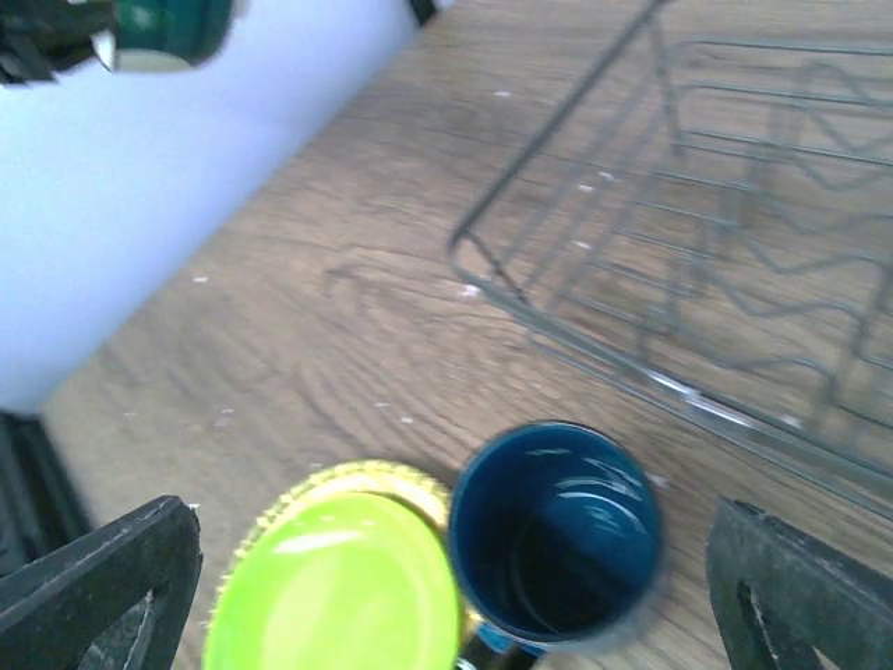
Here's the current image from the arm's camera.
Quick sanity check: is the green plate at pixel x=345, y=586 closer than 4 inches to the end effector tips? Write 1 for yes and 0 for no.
0

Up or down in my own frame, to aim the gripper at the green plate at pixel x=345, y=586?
down

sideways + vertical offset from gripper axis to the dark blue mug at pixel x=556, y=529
right: 2.2 inches; down: 5.7 inches

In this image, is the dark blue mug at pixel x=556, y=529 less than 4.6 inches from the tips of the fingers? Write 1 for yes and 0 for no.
0

